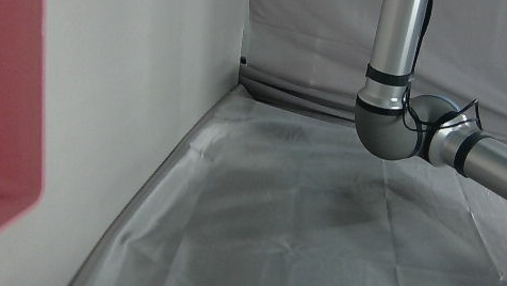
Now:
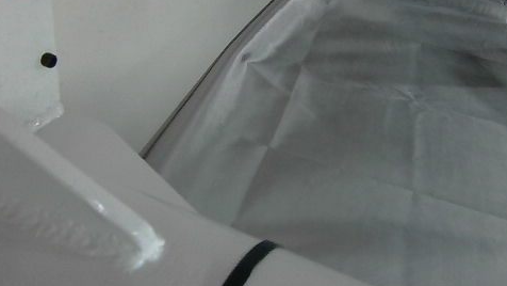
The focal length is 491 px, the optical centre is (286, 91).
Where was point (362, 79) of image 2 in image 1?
[241, 237]
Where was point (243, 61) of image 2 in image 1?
[122, 242]
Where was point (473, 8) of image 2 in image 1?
[350, 141]
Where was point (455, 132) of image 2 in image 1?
[325, 279]
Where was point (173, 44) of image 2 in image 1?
[42, 250]
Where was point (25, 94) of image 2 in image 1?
out of view
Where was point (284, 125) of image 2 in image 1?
out of view
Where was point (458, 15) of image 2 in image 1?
[335, 152]
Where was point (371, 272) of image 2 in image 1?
out of view
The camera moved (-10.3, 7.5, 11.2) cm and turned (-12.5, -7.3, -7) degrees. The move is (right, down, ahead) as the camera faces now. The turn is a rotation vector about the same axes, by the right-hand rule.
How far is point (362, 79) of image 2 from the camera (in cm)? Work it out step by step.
Same point in image 1: (241, 237)
Lens distortion: small
Without the rotation = (241, 237) rotated by (12.5, 7.3, 7) degrees = (294, 123)
Disparity in x = 294 - 362 = -68 px
Pixels from centre = 294 - 286 = 8 px
Depth = (focal length * move right - pixels from centre * move ahead) / disparity = (491 * (-10.3) - 8 * 11.2) / (-68) = (-5057.3 - 89.6) / (-68) = -5146.9 / (-68) = 75.7 cm
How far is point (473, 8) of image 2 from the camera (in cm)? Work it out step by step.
Same point in image 1: (350, 141)
Lens distortion: small
Without the rotation = (350, 141) rotated by (12.5, 7.3, 7) degrees = (415, 45)
Disparity in x = 415 - 473 = -58 px
Pixels from centre = 415 - 286 = 129 px
Depth = (focal length * move right - pixels from centre * move ahead) / disparity = (491 * (-10.3) - 129 * 11.2) / (-58) = (-5057.3 - 1444.8) / (-58) = -6502.1 / (-58) = 112.1 cm
